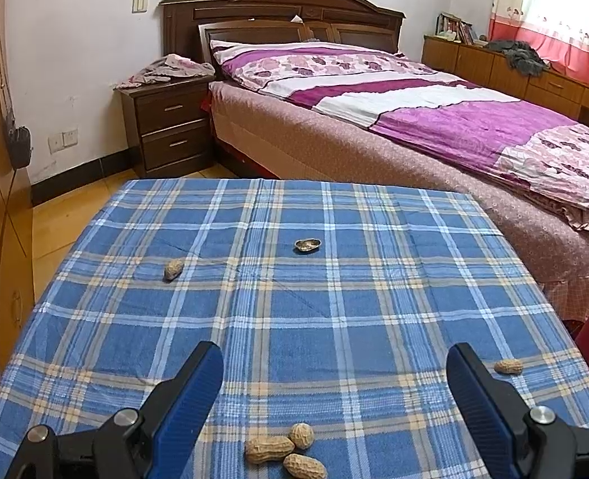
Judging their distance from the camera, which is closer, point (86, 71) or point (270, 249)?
point (270, 249)

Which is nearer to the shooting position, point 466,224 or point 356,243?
point 356,243

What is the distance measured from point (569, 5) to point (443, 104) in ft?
8.12

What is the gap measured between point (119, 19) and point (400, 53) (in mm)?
2301

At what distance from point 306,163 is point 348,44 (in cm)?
169.8

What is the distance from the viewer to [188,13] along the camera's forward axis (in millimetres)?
1626

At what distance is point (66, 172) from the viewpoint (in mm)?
1647

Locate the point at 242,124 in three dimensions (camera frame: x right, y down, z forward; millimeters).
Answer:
(-243, -519, 1502)

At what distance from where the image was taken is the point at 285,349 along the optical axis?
277mm

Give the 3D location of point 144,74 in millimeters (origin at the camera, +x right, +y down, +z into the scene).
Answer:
(-817, -870, 1562)

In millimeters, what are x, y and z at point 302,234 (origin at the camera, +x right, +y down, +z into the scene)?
(10, -6, 411)

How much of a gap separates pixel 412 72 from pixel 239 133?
129.5cm

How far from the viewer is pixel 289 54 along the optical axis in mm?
1832

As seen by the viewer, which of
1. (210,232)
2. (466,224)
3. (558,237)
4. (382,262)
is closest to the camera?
(382,262)

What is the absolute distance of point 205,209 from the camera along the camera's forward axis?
0.45 meters

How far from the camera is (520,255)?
27.47 inches

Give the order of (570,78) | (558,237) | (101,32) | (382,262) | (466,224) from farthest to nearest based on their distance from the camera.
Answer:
(570,78) > (101,32) > (558,237) > (466,224) > (382,262)

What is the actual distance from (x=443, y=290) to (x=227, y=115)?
58.69 inches

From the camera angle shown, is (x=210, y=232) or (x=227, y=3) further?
(x=227, y=3)

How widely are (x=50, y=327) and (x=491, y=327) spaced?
44.0 cm

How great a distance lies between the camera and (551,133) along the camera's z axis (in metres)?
1.15

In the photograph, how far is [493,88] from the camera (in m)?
2.60

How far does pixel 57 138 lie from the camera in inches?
60.14
